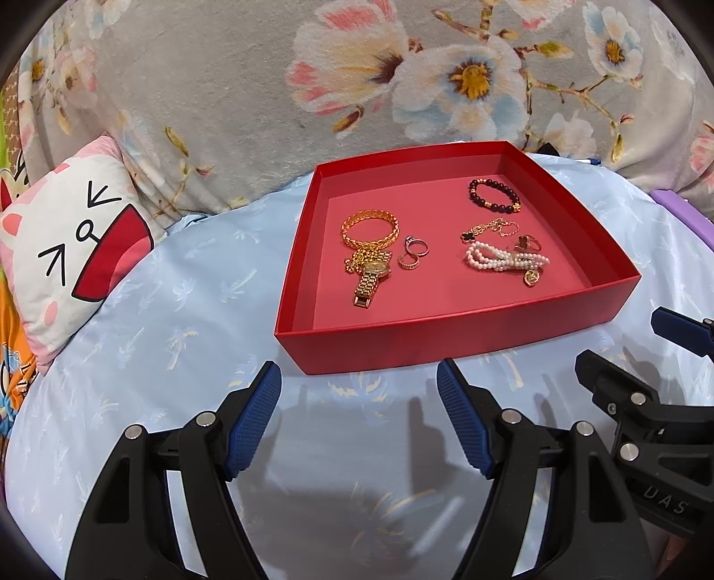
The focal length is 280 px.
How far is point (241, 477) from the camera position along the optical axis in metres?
0.120

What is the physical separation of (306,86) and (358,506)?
449mm

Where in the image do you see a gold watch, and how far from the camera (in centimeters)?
[371,279], 20.7 centimeters

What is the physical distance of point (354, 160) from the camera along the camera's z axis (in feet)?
0.975

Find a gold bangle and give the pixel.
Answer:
[369, 229]

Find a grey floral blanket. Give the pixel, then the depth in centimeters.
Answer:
(313,89), 31.1 centimeters

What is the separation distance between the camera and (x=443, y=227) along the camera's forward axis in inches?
9.86

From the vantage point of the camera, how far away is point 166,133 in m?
0.326

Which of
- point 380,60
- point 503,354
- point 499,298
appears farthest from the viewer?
point 380,60

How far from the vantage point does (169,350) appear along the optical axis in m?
0.210

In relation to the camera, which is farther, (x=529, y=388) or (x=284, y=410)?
(x=284, y=410)

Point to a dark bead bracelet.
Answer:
[494,195]

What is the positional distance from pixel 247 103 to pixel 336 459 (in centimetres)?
44.1

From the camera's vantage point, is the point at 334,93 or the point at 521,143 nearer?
the point at 334,93

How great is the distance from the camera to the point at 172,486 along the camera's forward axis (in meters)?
0.110

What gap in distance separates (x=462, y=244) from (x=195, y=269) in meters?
0.300

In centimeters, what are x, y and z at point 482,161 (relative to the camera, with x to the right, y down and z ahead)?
(15.6, -15.9, 29.0)

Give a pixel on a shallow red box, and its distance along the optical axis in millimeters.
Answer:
(446, 344), 144 millimeters

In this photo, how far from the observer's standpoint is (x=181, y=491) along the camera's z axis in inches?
4.26

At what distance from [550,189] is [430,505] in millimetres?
275

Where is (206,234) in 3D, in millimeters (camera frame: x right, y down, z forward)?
(-224, -81, 358)

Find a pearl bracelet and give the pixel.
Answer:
[507,261]

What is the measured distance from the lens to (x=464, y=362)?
155mm
